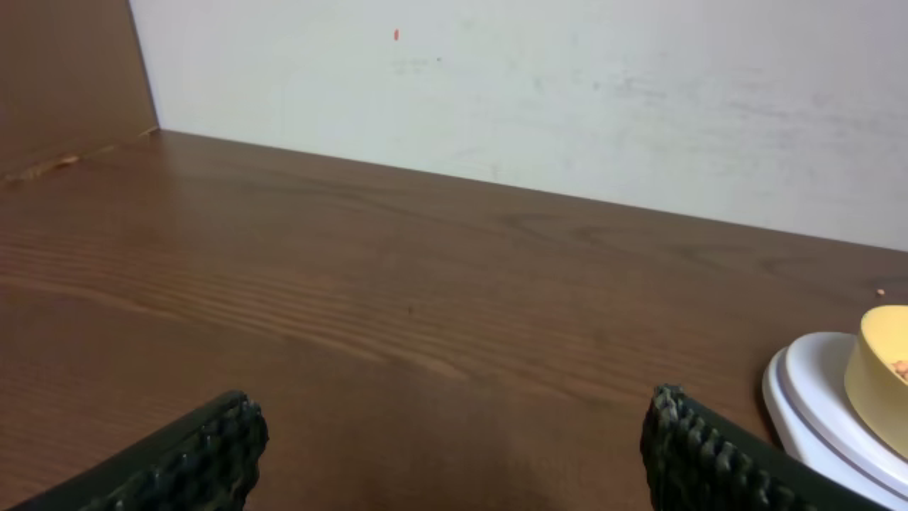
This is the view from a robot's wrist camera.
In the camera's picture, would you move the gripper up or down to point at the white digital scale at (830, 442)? down
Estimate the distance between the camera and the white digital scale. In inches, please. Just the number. 10.6
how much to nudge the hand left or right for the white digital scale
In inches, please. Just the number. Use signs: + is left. -8.7
